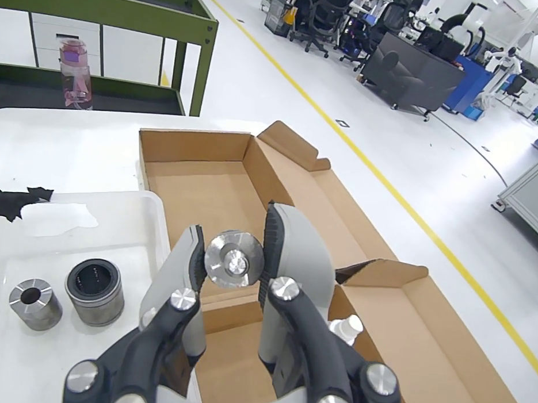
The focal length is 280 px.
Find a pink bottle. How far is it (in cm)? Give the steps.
Location: (73, 53)
Endpoints: (61, 75), (90, 73)
Span in pixels = sqrt((90 - 61)^2 + (75 - 73)^2) = 29 px
Real span: about 7.6 cm
Distance from the camera = focal length * real span / span in pixels = 280 * 7.6 / 29 = 73.4 cm
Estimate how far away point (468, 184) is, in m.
2.535
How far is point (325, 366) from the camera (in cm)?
6.7
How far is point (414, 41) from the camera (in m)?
3.294
